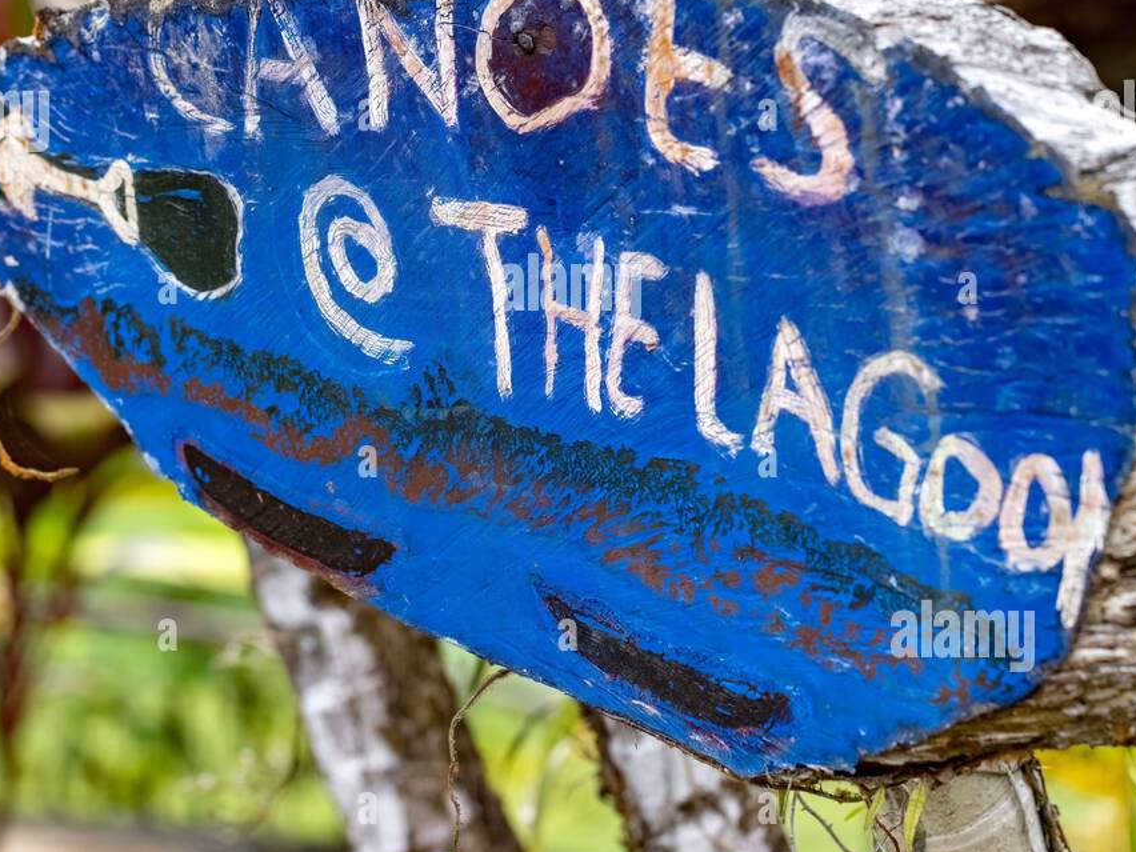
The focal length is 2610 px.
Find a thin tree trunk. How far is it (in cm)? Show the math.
Location: (984, 823)
Edge pixels: (886, 822), (1060, 823)
Size in pixels = √((1060 - 886)² + (823 - 822)²) = 174 px
Actual size ≈ 7.0 cm
Depth = focal length · actual size / size in pixels = 2610 · 7.0 / 174 = 105.0 cm
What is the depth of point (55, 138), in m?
1.120
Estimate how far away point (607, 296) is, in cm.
96.7
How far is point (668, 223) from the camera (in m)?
0.946
